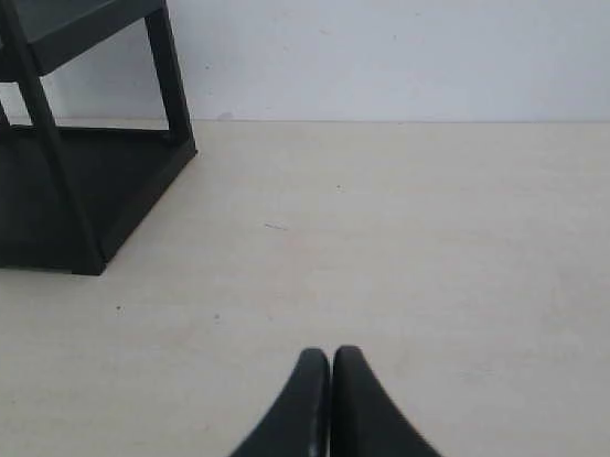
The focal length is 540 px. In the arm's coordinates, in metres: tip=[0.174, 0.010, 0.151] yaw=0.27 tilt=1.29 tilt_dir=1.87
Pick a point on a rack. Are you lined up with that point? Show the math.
Rack: at (61, 198)
Going straight down, the gripper lands: below the picture
Error right in the picture ≈ -0.211 m
Error up in the picture ≈ 0.273 m
Picture right, in the arm's axes = (cos(yaw), sin(yaw)) = (cos(0.27), sin(0.27)) = (0.964, 0.267)
Picture up, in the arm's axes = (-sin(yaw), cos(yaw)) = (-0.267, 0.964)
Move = error right * picture right + error up * picture up = -0.211 * (0.964, 0.267) + 0.273 * (-0.267, 0.964) = (-0.276, 0.207) m
New position = tip + move = (0.174, 0.010) + (-0.276, 0.207) = (-0.102, 0.217) m
Distance to move = sqrt((-0.276)^2 + 0.207^2) = 0.345 m
Lined up (within 0.02 m)? 0.345 >= 0.02, so no
